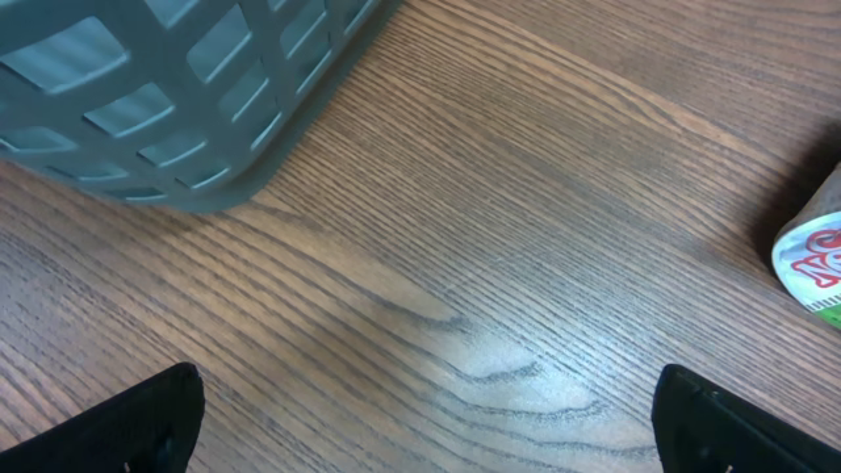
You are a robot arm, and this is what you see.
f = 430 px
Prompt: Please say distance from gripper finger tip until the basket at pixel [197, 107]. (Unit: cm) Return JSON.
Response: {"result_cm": 10.4}

